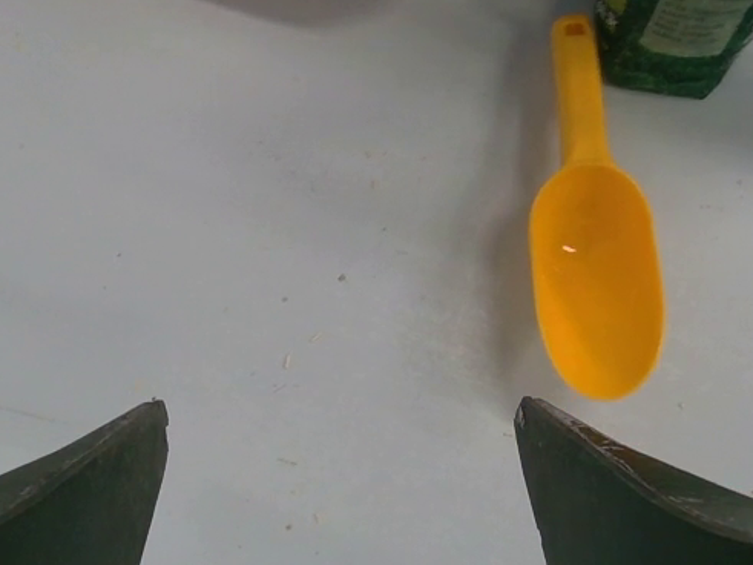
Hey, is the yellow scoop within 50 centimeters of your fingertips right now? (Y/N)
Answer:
Y
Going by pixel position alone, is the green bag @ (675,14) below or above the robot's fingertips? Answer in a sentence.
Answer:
In the photo, the green bag @ (675,14) is above the robot's fingertips.
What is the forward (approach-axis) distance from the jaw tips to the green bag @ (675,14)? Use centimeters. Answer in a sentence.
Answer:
Only counting the approach direction, the green bag is forward of the fingertip plane by 24.1 centimeters.
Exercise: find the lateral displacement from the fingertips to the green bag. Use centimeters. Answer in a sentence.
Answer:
The arm's lateral step to align the jaws with the green bag is 17.2 centimeters right.
